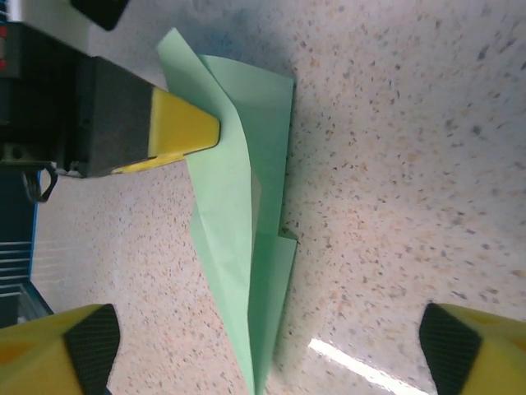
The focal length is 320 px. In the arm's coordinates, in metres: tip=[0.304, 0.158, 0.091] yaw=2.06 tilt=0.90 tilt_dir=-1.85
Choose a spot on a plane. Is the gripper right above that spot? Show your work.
Plane: pixel (242, 214)
Going straight down, the gripper lands at: (385, 286)
Gap right in the picture: about -0.055 m
Gap up in the picture: about 0.036 m
Picture right, in the arm's axes = (cos(yaw), sin(yaw)) = (cos(2.06), sin(2.06)) = (-0.470, 0.883)
Picture up, in the arm's axes = (-sin(yaw), cos(yaw)) = (-0.883, -0.470)
Move = gap right * picture right + gap up * picture up = -0.055 * (-0.470, 0.883) + 0.036 * (-0.883, -0.470) = (-0.006, -0.065) m
New position = tip + move = (0.304, 0.158) + (-0.006, -0.065) = (0.298, 0.093) m
Distance to move = sqrt((-0.006)^2 + (-0.065)^2) = 0.065 m
Lined up (within 0.02 m)? 0.065 >= 0.02, so no
